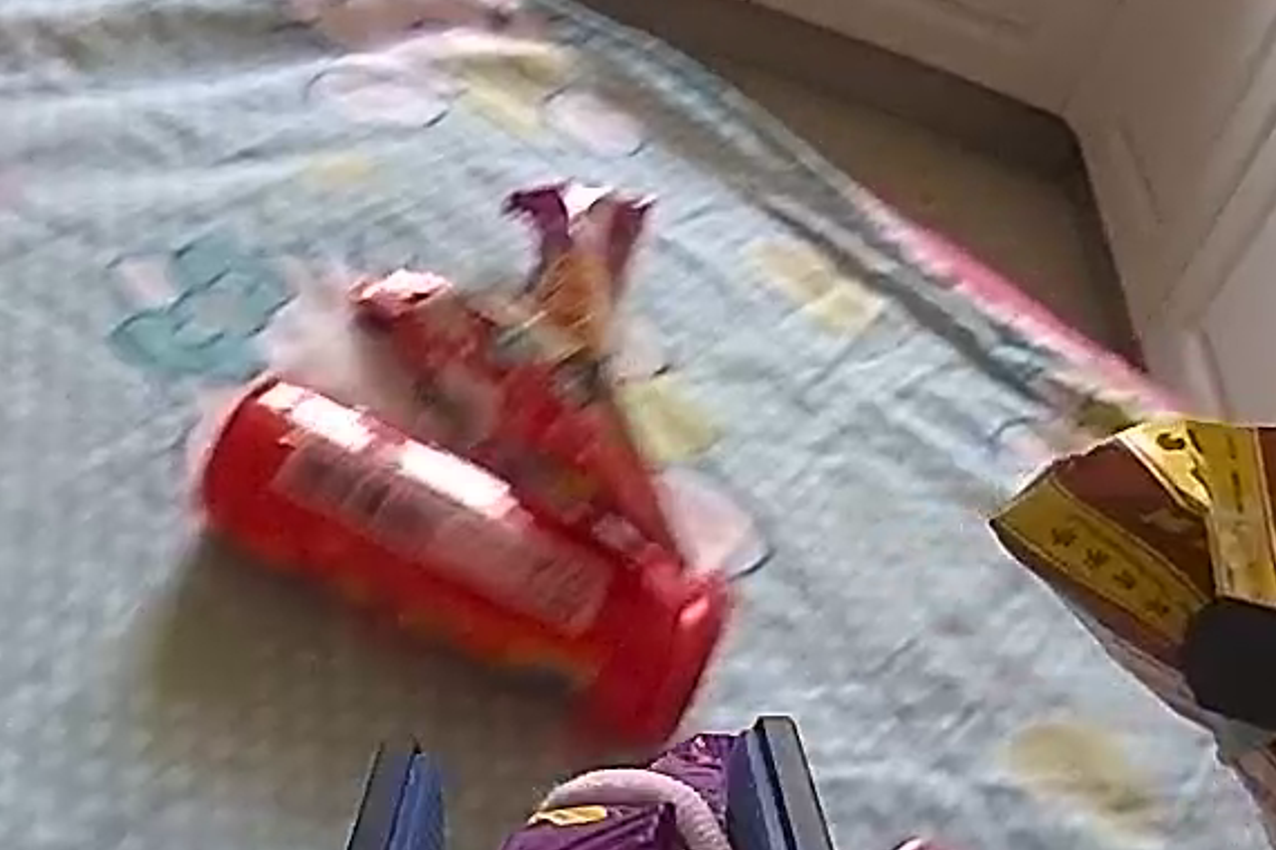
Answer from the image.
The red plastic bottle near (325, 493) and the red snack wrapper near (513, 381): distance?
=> 1.8 inches
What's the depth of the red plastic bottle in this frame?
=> 8.8 inches
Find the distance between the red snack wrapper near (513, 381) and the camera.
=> 9.9 inches
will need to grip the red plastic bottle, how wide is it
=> 1.1 inches
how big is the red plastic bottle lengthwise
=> 3.5 inches
